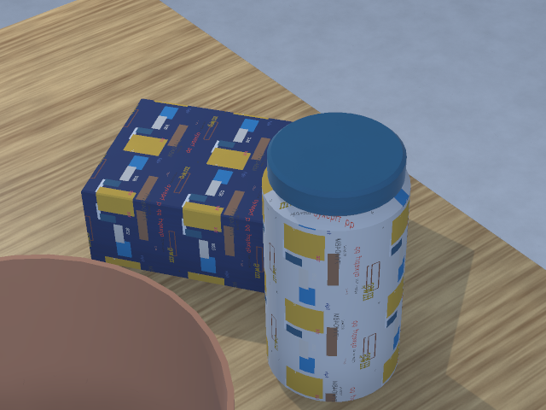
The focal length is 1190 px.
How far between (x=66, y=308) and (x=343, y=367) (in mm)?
149

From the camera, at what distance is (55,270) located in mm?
583

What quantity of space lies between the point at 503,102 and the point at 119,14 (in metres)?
1.276

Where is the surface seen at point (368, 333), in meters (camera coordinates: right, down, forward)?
(0.050, 0.067, 0.619)

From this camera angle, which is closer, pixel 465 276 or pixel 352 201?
pixel 352 201

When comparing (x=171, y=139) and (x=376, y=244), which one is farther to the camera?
(x=171, y=139)

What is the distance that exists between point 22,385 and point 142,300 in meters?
0.102

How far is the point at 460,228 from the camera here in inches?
30.14

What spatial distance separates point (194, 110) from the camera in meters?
0.773

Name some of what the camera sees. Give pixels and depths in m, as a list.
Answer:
- jar [334,254]: 0.579 m

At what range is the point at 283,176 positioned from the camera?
1.871ft

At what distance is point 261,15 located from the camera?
237.9 centimetres

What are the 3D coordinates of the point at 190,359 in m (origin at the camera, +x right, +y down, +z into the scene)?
(-0.039, 0.074, 0.568)

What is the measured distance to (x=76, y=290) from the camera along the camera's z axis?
58.9 cm

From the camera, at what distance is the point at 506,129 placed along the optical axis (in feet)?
6.792

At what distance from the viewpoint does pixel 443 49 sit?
2.273m

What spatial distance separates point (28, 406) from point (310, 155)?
20.9 cm

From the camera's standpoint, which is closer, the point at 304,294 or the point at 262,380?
the point at 304,294
